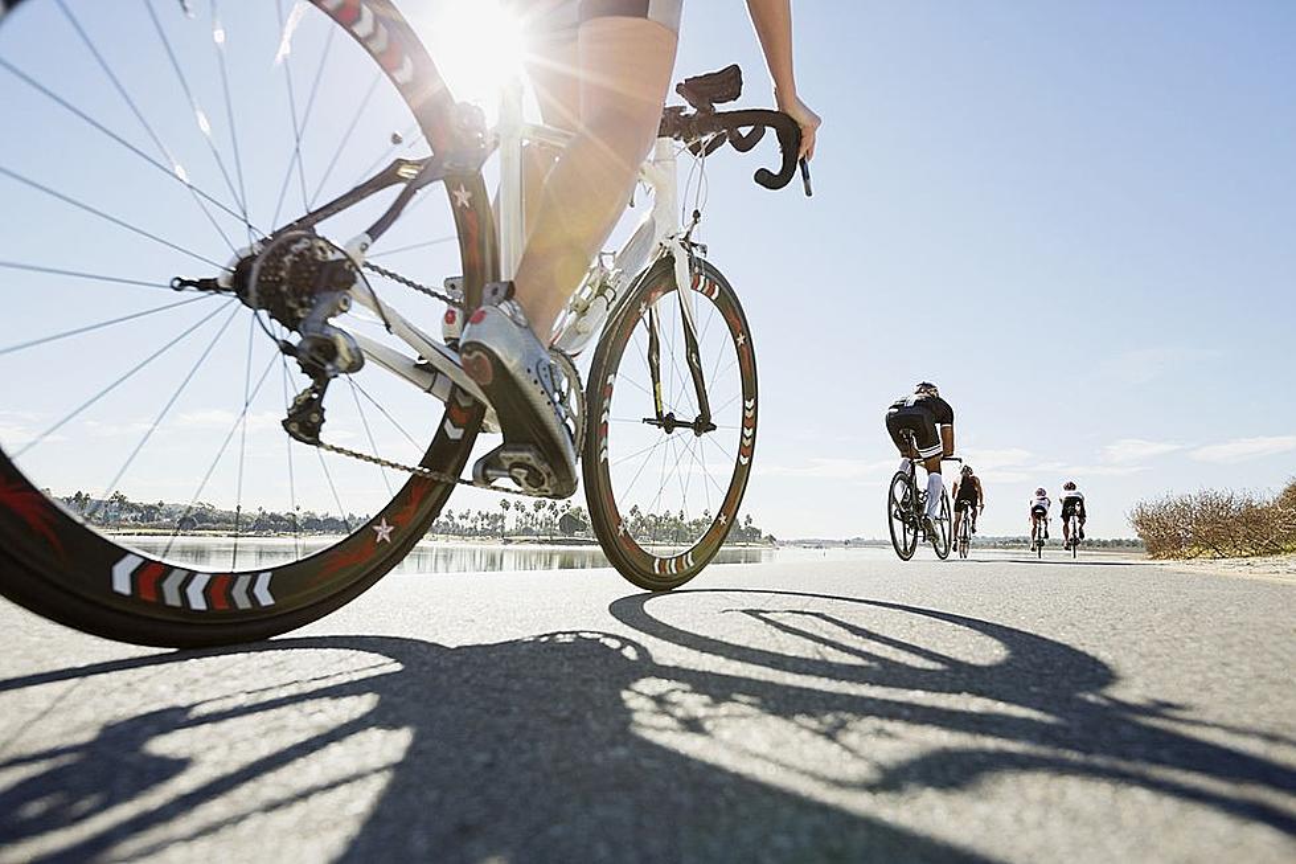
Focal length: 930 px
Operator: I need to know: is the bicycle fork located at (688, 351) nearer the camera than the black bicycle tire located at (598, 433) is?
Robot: Nope
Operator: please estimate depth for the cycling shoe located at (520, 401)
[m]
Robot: It's 1.14 meters away.
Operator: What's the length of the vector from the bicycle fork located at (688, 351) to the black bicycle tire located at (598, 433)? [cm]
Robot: About 50 centimeters apart.
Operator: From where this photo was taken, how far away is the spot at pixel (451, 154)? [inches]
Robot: 51 inches or so.
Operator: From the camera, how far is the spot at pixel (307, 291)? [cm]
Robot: Approximately 111 centimeters.
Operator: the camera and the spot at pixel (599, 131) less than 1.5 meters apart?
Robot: Yep
